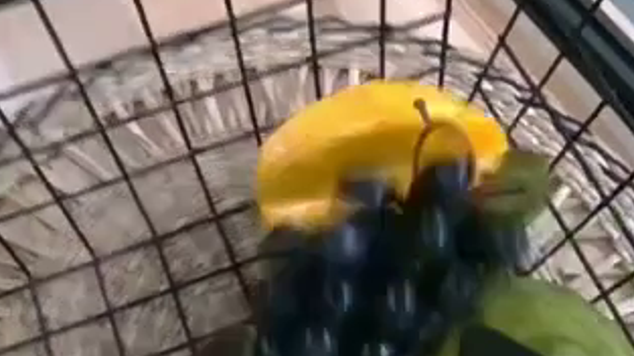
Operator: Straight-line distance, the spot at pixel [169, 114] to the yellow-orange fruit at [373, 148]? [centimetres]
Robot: That's roughly 13 centimetres.
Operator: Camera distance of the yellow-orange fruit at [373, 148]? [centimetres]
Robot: Depth: 24 centimetres.
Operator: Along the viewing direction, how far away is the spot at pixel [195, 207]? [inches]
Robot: Around 12 inches.
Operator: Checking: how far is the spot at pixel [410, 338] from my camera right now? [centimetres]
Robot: About 20 centimetres from the camera.
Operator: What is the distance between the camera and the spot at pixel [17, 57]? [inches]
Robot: Looks like 14 inches.
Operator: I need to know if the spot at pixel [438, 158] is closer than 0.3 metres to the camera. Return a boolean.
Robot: True
